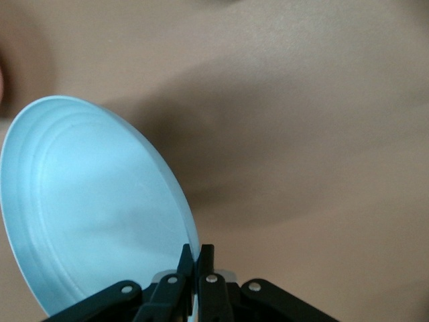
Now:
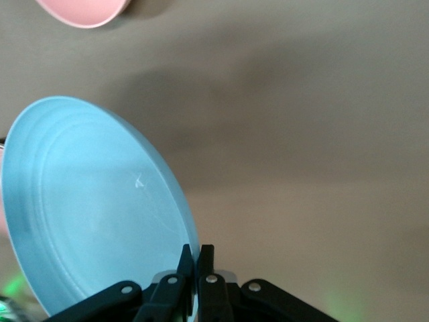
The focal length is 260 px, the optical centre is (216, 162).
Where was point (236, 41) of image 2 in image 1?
hidden
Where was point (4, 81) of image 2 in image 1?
out of view
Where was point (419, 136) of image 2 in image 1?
[335, 200]
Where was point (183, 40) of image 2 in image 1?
hidden
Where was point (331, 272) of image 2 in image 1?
out of view
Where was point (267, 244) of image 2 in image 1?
out of view
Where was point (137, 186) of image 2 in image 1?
moved
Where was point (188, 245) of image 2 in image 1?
on the gripper
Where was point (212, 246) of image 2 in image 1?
on the gripper
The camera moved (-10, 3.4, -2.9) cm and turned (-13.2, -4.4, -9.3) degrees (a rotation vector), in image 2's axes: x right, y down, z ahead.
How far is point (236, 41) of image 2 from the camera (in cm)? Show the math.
Match in image 1: hidden, so can't triangulate
Estimated depth ~ 32.0 cm
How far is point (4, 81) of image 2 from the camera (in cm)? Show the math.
Match in image 1: out of view, so can't triangulate
Estimated depth ~ 42.6 cm
